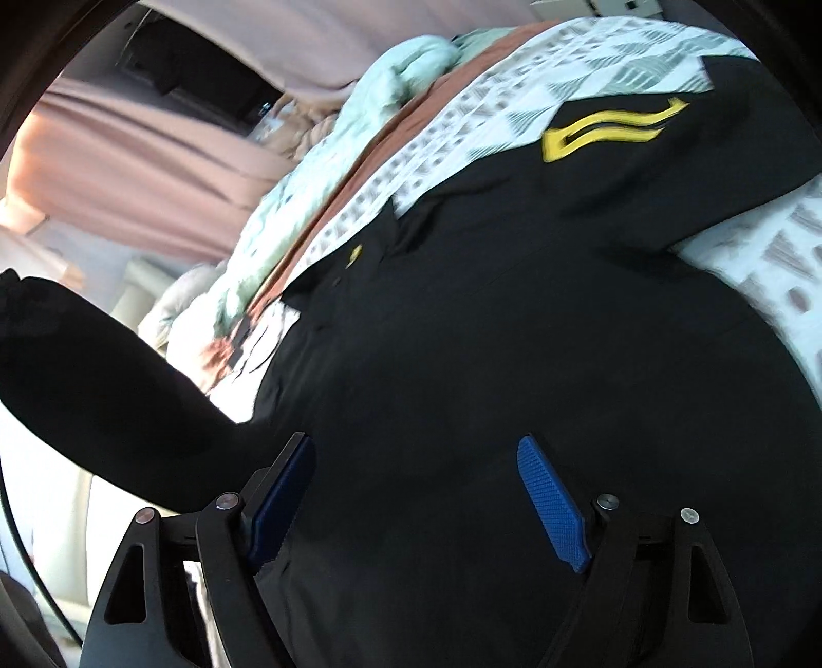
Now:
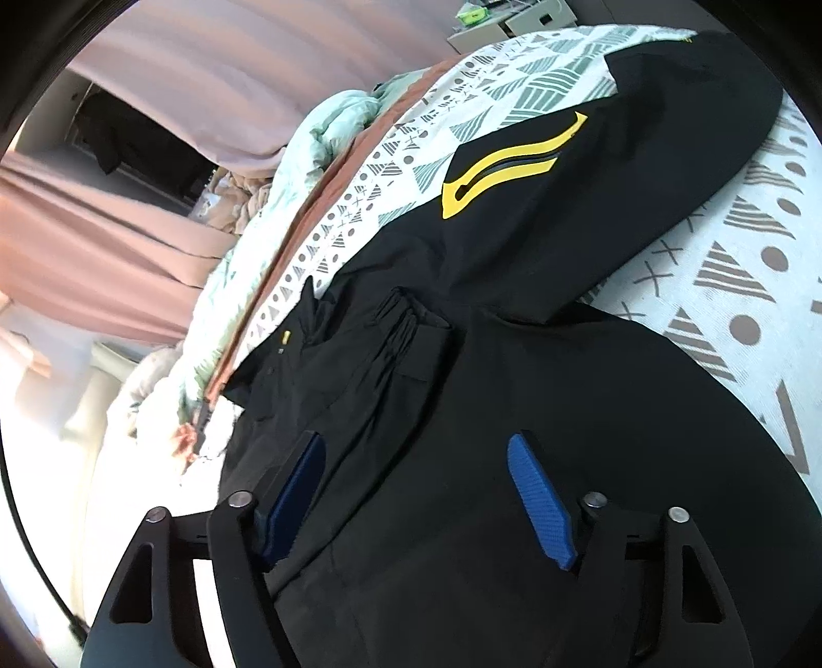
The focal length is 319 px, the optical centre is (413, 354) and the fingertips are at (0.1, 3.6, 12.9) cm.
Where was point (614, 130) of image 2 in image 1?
[709, 120]
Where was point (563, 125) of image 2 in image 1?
[660, 106]
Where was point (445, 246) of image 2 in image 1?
[545, 185]
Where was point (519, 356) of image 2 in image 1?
[610, 286]
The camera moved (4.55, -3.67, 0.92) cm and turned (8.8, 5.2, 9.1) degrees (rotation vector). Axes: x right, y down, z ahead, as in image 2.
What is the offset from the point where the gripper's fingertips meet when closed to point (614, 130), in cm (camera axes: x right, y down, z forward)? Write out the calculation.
Match in image 1: (709, 120)
Lens distortion: too large to triangulate
Depth by eye ≈ 14.4 cm
Right of the camera ≈ 13.9 cm
Down from the camera ≈ -15.5 cm
From the fingertips = (right, down, depth) - fingertips = (13.9, -15.5, 14.4) - (0.1, 3.6, 12.9) = (13.8, -19.1, 1.5) cm
Between the fingers? no
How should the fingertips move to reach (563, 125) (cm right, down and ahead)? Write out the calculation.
Match in image 1: (660, 106)
Lens distortion: too large to triangulate
Depth by eye ≈ 18.2 cm
Right of the camera ≈ 11.9 cm
Down from the camera ≈ -18.2 cm
From the fingertips = (right, down, depth) - fingertips = (11.9, -18.2, 18.2) - (0.1, 3.6, 12.9) = (11.8, -21.8, 5.3) cm
Between the fingers? no
